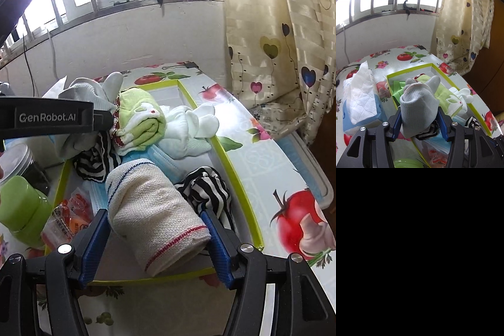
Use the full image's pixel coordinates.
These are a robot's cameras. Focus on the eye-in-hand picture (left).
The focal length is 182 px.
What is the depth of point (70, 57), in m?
0.517
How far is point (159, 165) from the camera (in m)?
0.155
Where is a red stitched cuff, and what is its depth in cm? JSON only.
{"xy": [155, 214], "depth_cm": 9.5}
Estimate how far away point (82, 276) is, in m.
0.063
